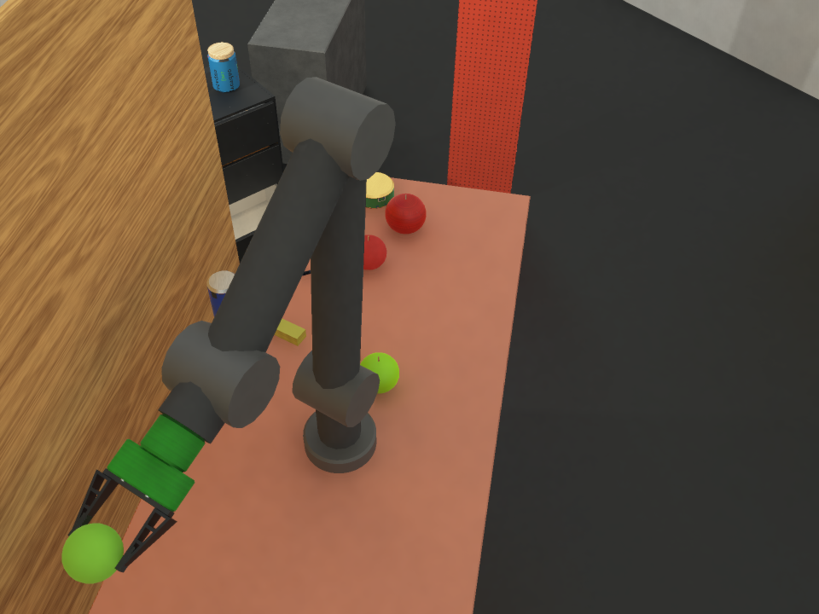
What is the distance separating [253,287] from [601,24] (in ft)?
12.099

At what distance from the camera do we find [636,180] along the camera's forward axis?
328.5cm

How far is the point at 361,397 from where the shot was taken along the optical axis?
3.917ft

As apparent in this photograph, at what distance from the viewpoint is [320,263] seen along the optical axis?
1025 millimetres

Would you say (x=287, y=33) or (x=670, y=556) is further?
(x=287, y=33)

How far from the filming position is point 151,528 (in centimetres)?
85.5

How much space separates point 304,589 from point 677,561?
4.476 ft

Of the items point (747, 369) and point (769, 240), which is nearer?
point (747, 369)

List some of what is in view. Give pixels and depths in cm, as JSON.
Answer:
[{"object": "can", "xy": [379, 190], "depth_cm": 171.0}]

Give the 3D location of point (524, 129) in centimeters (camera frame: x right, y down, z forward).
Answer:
(48.4, -75.0, 350.6)

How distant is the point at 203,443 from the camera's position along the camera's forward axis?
89.8cm

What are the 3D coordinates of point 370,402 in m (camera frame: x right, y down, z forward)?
(-0.058, 0.143, 1.235)

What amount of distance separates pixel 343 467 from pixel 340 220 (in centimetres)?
46.3

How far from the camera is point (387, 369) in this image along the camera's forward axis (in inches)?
53.59

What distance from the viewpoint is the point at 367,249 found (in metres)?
1.555

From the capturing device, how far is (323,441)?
128.4cm

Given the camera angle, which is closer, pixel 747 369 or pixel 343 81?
pixel 747 369

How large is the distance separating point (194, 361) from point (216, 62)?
159.1 cm
